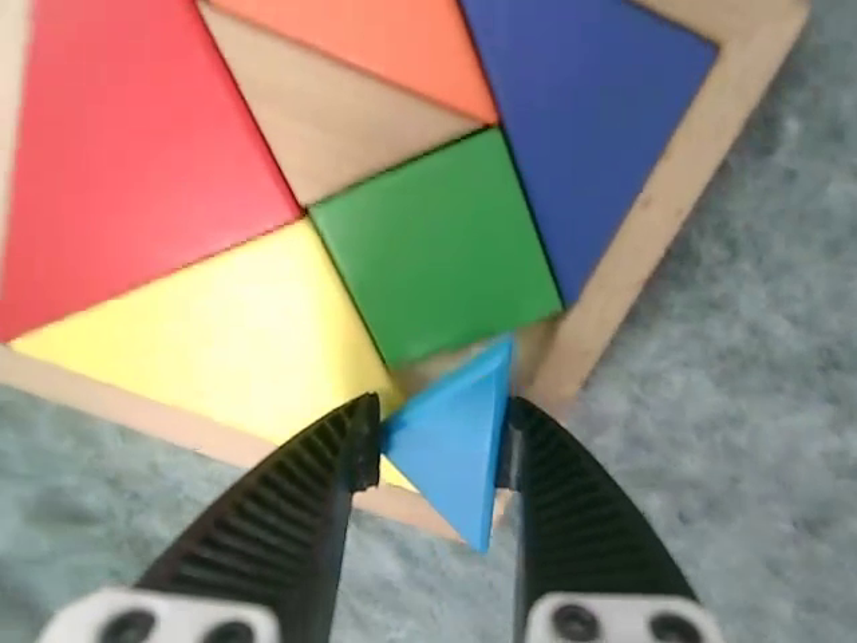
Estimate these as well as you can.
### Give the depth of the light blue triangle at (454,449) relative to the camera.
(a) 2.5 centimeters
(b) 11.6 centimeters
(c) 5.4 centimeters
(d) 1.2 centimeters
b

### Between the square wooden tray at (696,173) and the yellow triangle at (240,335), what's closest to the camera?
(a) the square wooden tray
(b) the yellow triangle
a

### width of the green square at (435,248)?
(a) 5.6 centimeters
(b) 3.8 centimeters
b

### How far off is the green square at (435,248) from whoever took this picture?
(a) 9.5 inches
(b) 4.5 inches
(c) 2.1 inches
b

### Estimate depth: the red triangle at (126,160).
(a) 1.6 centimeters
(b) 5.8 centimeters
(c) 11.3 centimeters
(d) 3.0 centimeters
c

